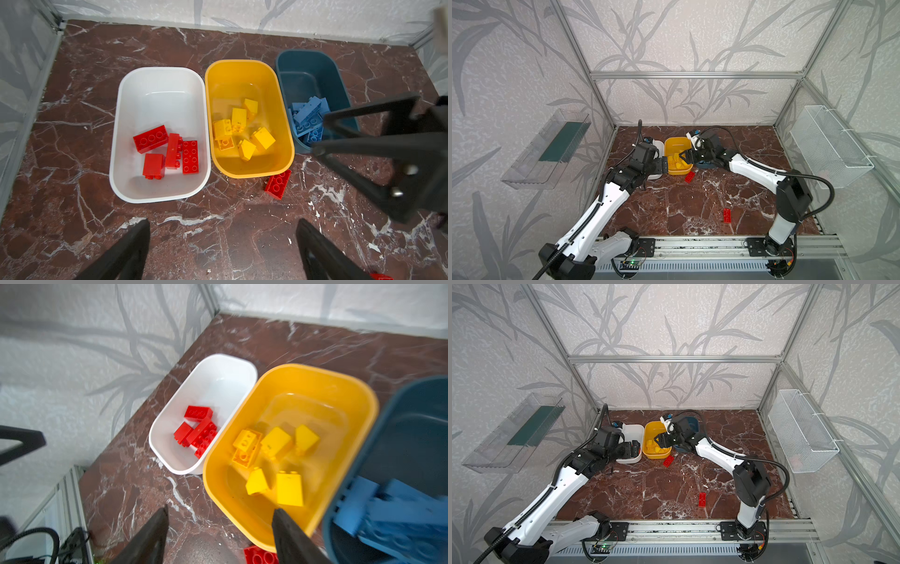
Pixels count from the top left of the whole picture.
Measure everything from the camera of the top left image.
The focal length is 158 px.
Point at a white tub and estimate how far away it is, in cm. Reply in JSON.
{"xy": [158, 80], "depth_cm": 34.8}
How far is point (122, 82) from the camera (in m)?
0.304
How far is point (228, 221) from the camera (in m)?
0.313
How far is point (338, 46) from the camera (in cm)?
51.6
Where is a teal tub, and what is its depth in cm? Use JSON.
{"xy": [305, 63], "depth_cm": 42.3}
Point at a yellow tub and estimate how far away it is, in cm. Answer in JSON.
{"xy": [239, 72], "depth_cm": 38.4}
